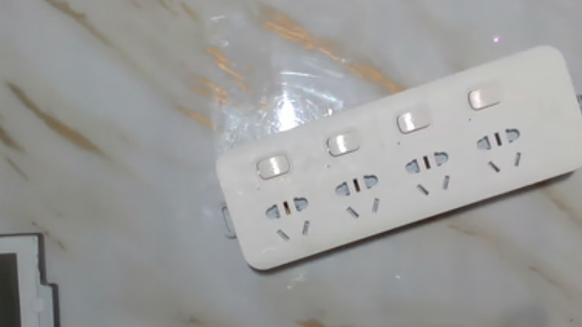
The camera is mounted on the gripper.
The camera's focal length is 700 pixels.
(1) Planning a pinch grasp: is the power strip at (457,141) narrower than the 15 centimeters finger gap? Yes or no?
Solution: Yes
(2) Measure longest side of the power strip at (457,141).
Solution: 20.6 centimeters
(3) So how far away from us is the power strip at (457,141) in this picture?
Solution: 39.7 centimeters
